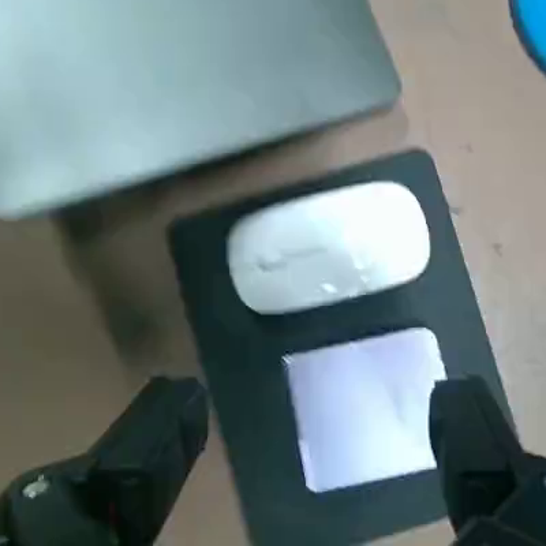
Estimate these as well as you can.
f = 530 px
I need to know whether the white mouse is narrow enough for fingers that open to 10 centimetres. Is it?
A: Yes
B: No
A: Yes
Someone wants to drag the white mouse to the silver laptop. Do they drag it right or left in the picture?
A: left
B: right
A: left
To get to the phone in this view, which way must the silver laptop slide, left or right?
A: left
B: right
B: right
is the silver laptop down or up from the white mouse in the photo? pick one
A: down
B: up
B: up
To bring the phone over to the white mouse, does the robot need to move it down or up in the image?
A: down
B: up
B: up
